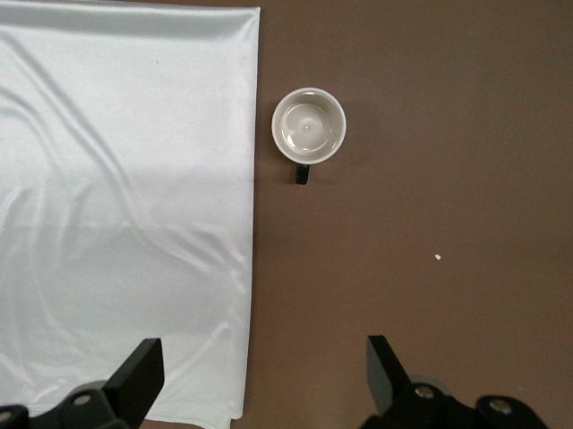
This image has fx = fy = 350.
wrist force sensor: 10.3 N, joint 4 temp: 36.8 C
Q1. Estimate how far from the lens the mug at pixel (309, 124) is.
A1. About 518 millimeters.

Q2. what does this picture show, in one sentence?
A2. A top-down view of a brown surface with a white cloth on the left, a mug beside it, and black gripper fingers at the bottom.

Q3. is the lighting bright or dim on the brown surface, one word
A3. Dim

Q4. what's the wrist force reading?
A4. The wrist force sensor reads 10.3 N.

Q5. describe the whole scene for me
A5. A smooth white cloth with some wrinkles covers the left side of a brown surface. A mug with a pale interior and a dark handle sits right of the cloth, near the top, and there's a tiny white speck further right. Two black gripper fingers poke in from the bottom edge.

